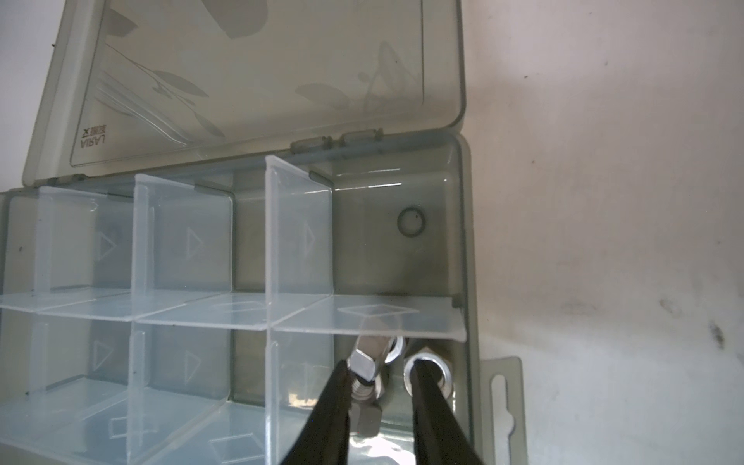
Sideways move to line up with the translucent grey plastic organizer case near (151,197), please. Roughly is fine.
Left 11cm
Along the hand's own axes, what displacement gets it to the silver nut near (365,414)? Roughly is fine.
Left 1cm, then down 4cm, then forward 1cm
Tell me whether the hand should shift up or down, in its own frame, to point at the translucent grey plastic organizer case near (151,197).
Up
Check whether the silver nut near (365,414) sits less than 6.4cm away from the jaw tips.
Yes
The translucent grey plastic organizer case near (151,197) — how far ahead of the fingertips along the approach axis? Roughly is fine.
5cm
